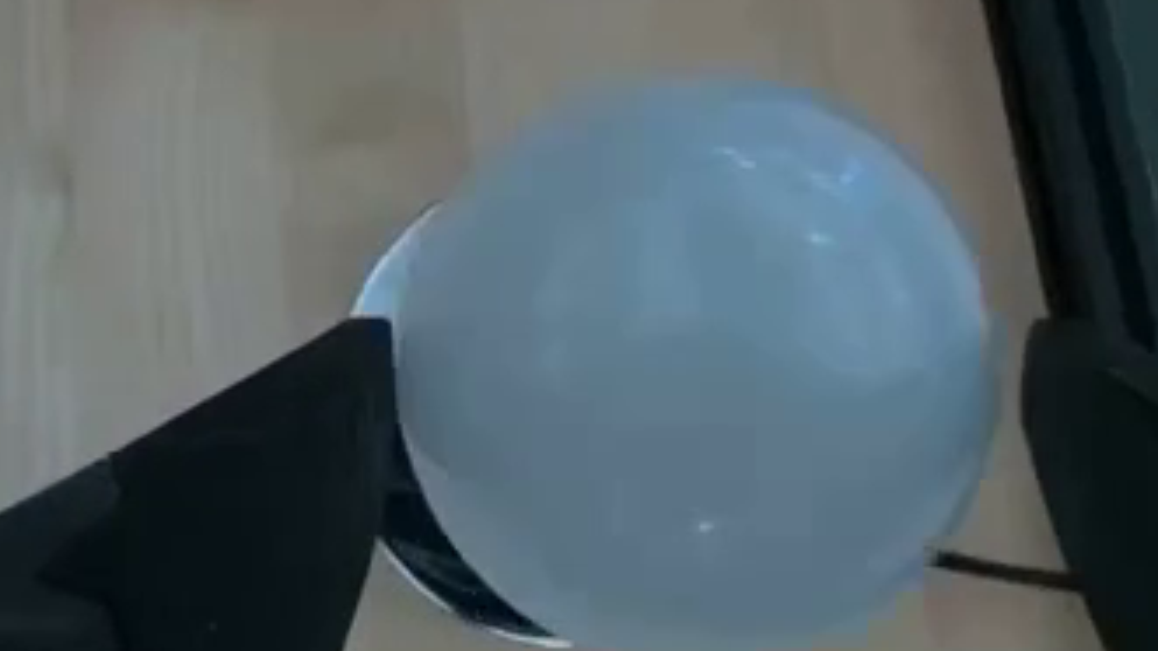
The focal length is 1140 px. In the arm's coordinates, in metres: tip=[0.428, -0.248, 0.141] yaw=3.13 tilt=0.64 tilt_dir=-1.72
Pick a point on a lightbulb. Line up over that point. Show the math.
Lightbulb: at (694, 302)
Spot straight below the gripper: (706, 352)
Error right in the image ≈ -0.002 m
Error up in the image ≈ 0.004 m
Image right, in the arm's axes = (cos(yaw), sin(yaw)) = (cos(3.13), sin(3.13)) = (-1.000, 0.012)
Image up, in the arm's axes = (-sin(yaw), cos(yaw)) = (-0.012, -1.000)
Move = error right * image right + error up * image up = -0.002 * (-1.000, 0.012) + 0.004 * (-0.012, -1.000) = (0.002, -0.004) m
Target = tip + move = (0.428, -0.248) + (0.002, -0.004) = (0.430, -0.252) m
Length of the move = sqrt(0.002^2 + (-0.004)^2) = 0.004 m
Already lined up (within 0.02 m)? 0.004 < 0.02, so yes
